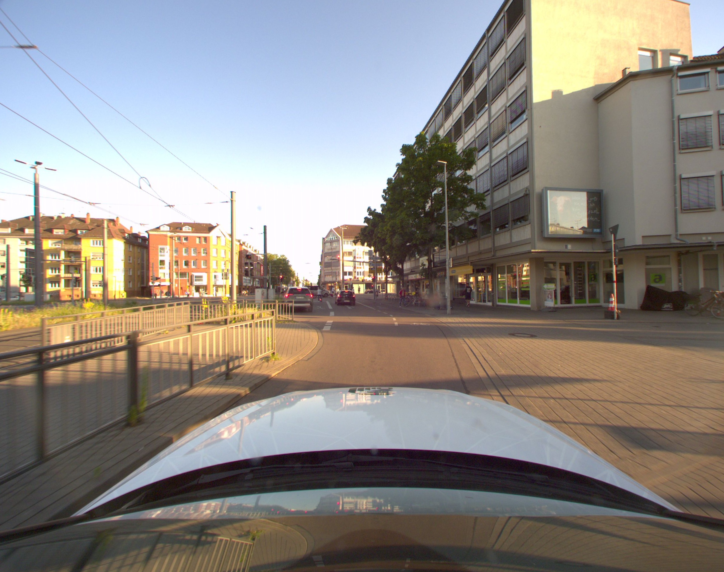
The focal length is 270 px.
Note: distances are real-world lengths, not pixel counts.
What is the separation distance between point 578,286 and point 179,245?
273 feet

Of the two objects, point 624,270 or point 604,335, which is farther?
point 624,270

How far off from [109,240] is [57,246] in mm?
12320

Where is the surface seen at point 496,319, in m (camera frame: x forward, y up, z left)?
(12.36, -1.57, -5.89)

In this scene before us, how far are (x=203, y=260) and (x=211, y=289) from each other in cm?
810

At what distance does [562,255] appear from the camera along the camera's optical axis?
14802 mm

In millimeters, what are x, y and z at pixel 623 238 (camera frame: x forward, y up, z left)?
(15183, 2528, -14387)

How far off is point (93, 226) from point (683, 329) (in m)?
104

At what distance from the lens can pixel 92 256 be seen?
6504 cm

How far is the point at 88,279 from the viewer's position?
212ft

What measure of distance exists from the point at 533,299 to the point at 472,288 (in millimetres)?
4667

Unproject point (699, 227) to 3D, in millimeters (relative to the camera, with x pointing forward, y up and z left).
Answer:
(13909, 2888, -17065)

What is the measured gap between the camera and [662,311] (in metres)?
13.4

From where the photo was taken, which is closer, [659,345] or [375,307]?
[659,345]

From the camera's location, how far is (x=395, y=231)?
1704 centimetres

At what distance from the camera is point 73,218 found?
7233cm

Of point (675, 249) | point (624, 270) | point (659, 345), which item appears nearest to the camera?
point (659, 345)

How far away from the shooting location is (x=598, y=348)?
6531mm

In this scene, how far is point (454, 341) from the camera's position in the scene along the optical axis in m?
7.43

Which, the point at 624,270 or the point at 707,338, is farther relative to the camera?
the point at 624,270

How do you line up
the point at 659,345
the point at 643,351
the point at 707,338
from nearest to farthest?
the point at 643,351
the point at 659,345
the point at 707,338

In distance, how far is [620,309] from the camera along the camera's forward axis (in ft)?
47.2

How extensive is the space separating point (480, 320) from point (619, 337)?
15.0 feet
